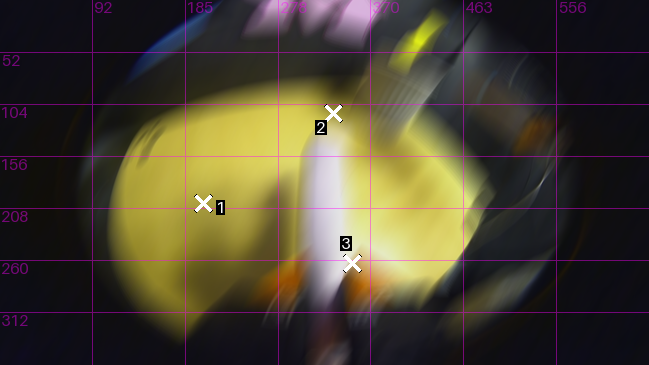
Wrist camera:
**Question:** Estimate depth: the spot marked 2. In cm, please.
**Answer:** roughly 40 centimetres

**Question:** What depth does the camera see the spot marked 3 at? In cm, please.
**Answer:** roughly 13 centimetres

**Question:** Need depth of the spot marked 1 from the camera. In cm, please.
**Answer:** roughly 21 centimetres

